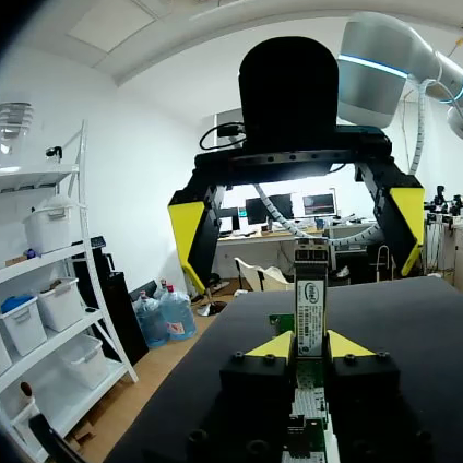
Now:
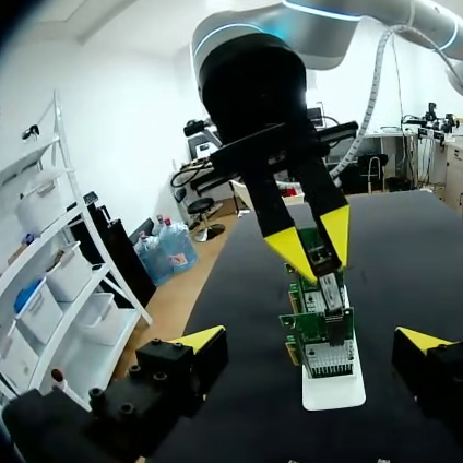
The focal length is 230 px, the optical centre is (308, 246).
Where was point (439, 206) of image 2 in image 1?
[447, 289]
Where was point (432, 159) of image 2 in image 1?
[441, 245]
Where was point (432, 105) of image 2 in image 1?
[441, 188]
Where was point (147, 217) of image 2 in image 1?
[151, 279]
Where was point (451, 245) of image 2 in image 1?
[461, 331]
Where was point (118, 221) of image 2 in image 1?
[121, 273]
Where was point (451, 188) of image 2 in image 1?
[460, 272]
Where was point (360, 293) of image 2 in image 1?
hidden
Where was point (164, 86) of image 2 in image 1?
[186, 153]
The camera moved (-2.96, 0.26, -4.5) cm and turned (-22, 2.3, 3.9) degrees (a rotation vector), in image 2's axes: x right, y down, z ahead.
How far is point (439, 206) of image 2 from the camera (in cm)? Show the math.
In image 1: (447, 289)
Lens distortion: too large to triangulate
Depth by eye ≈ 63.3 cm
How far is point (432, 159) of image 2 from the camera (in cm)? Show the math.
In image 1: (441, 245)
Lens distortion: too large to triangulate
Depth by eye ≈ 219.1 cm
